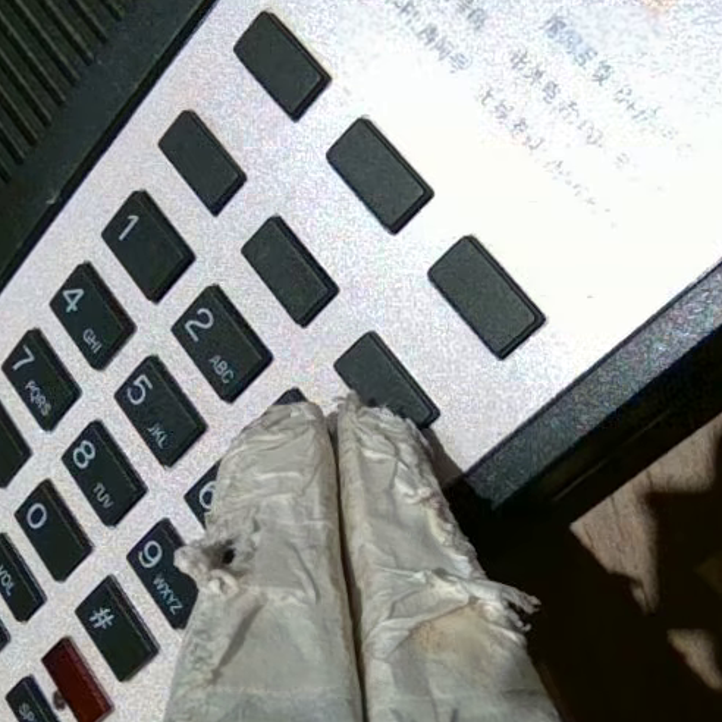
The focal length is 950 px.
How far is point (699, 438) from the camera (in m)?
0.149
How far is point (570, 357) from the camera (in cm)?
11.4
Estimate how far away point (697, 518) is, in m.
0.150
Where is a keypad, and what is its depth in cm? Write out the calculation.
Pixel: (162, 416)
Edges: (132, 374), (186, 448)
Span in pixels = √((186 - 132)² + (448 - 374)²) = 92 px
True span ≈ 1.5 cm
Distance = focal length × true span / span in pixels = 950 × 1.5 / 92 = 15.5 cm
